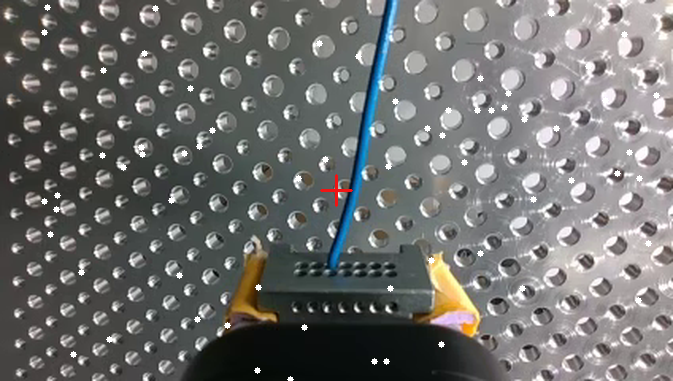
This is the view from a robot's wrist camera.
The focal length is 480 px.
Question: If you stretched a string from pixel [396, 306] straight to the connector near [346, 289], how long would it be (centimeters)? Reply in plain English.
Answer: It comes to 1.3 centimetres.

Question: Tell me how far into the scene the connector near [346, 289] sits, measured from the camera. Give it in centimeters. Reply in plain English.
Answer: Estimated at 12.1 centimetres.

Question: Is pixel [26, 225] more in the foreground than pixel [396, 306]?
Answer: No

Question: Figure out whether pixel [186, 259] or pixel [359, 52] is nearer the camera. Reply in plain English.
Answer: Pixel [359, 52].

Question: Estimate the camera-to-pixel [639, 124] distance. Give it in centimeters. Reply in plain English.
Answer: 19.5 centimetres or so.

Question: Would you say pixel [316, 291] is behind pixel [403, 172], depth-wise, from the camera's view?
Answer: No

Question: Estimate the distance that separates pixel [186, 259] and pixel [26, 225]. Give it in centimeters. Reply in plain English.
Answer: My estimate is 9.1 centimetres.

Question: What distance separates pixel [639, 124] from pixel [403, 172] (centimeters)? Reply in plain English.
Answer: About 9.6 centimetres apart.

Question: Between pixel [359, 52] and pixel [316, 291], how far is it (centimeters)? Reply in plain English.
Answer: It's about 12.2 centimetres.

